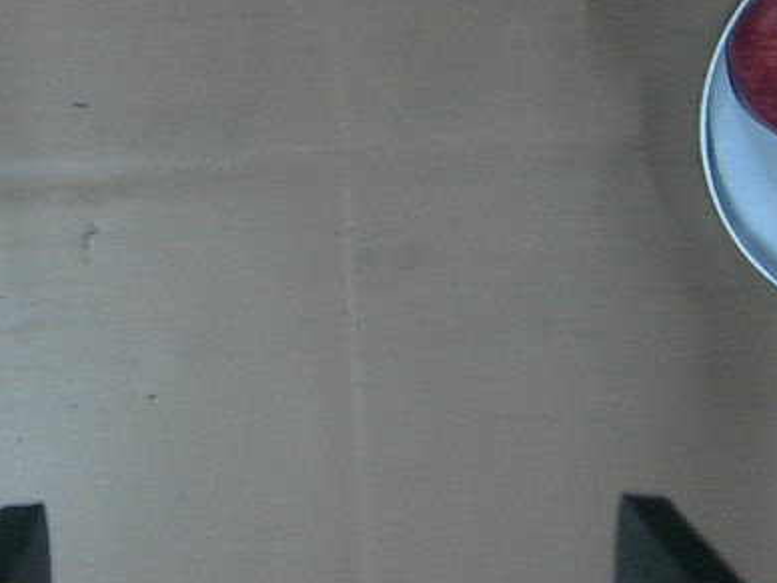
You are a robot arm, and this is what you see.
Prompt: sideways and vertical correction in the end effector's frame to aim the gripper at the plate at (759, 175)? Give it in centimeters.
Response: It's 21.5 centimetres to the right and 3.6 centimetres up in the gripper's frame.

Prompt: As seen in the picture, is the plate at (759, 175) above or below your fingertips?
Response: In the picture, the plate at (759, 175) is above the fingertips.

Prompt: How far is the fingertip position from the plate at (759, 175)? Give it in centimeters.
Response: Something like 34.9 centimetres.

